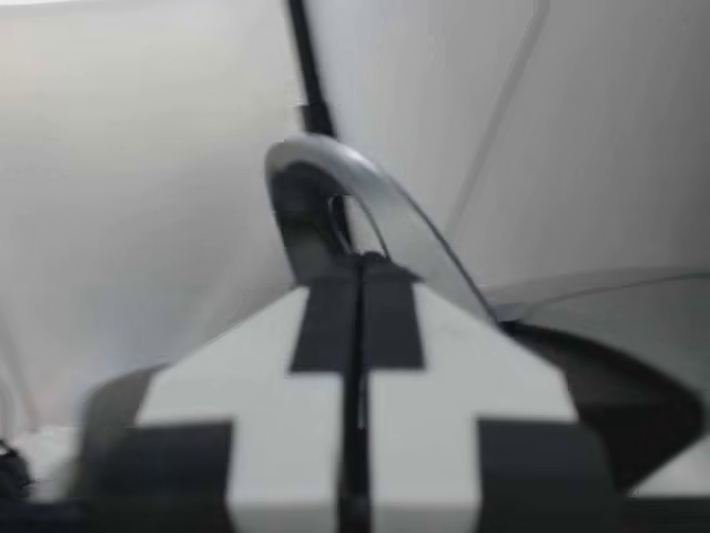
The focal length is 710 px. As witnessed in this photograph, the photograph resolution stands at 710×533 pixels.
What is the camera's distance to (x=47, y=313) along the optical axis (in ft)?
3.20

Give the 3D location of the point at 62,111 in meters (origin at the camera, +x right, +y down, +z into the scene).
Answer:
(-0.363, -0.208, 0.886)

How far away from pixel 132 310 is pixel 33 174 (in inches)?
8.51

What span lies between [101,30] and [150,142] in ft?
0.47

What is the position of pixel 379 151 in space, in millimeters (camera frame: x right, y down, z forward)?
(24, -109, 614)

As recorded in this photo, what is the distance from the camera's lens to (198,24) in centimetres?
82.6

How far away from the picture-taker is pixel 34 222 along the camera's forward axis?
3.073 feet

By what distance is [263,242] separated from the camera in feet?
2.83

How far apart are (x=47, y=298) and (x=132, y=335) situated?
0.13 meters

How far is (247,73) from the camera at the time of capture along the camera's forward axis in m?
0.82

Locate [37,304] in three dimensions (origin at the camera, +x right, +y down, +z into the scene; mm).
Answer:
(-435, 38, 975)

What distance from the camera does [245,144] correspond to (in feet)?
2.72

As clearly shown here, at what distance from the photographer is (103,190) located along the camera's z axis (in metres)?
0.90

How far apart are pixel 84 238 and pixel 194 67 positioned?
0.27m

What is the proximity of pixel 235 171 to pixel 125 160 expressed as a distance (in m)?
0.15

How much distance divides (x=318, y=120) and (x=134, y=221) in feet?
1.17

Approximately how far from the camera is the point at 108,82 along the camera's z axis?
2.837ft

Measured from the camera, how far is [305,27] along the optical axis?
637 mm
